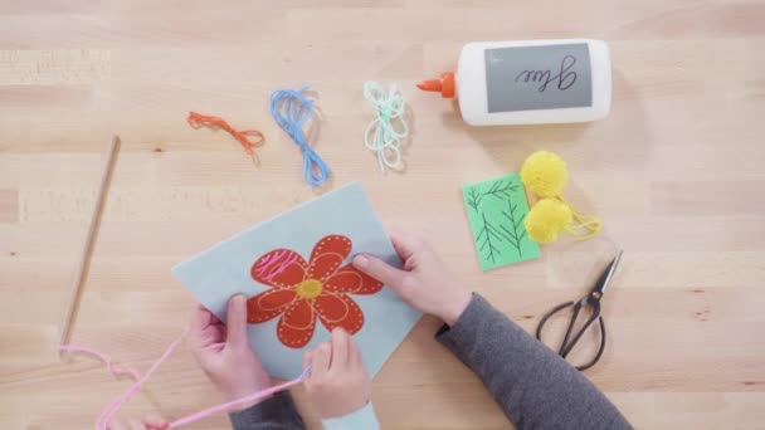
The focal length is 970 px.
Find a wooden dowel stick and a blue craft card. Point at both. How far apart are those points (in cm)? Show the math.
Wooden dowel stick: pixel (91, 239), depth ≈ 101.7 cm
Blue craft card: pixel (301, 240), depth ≈ 97.7 cm
Difference across the image ≈ 22.3 cm
Depth difference = 101.7 - 97.7 = 4.0 cm
Straight-line distance = √(difference across the image² + depth difference²) = √(22.3² + 4.0²) = 22.7 cm
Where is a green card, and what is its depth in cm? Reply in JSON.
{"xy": [500, 221], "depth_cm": 101.4}
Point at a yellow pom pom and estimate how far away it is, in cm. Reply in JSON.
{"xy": [544, 174], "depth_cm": 97.6}
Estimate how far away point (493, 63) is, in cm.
98.0
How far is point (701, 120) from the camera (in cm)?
102.2
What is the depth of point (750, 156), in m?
1.023
